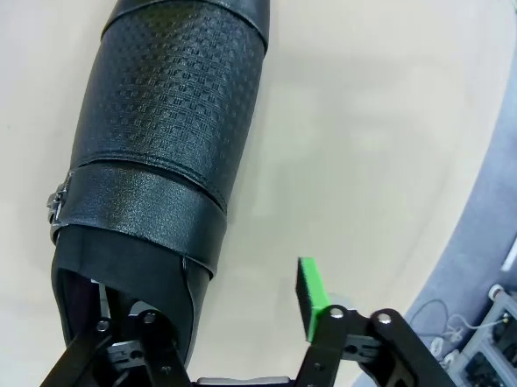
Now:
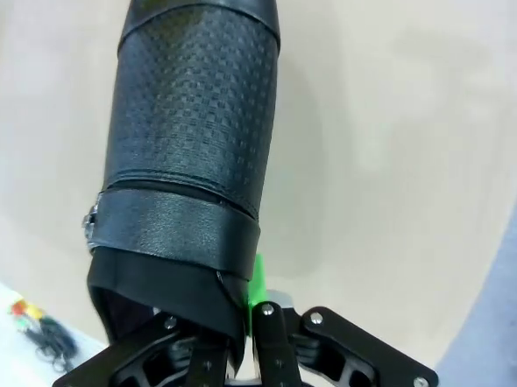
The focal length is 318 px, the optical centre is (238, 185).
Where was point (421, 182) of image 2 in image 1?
[323, 268]
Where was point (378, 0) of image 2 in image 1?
[326, 45]
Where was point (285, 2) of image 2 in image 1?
hidden
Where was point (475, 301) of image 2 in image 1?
[361, 376]
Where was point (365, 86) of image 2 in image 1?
[280, 151]
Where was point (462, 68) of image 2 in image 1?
[403, 149]
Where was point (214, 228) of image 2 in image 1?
moved
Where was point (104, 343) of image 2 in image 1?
out of view
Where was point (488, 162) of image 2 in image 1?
[403, 252]
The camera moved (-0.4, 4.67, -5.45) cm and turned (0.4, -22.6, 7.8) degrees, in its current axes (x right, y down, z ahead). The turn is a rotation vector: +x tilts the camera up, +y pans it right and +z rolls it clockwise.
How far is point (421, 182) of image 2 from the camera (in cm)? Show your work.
In image 1: (323, 268)
Lens distortion: too large to triangulate
Depth by eye ≈ 22.2 cm
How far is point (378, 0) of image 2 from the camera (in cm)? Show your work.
In image 1: (326, 45)
Lens distortion: too large to triangulate
Depth by eye ≈ 18.9 cm
